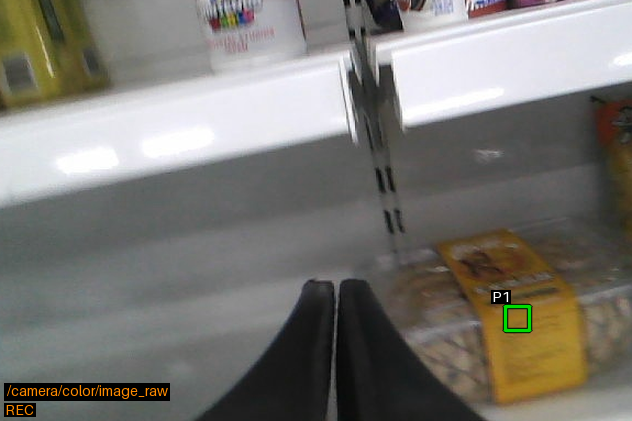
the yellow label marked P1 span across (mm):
74
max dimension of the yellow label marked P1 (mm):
161
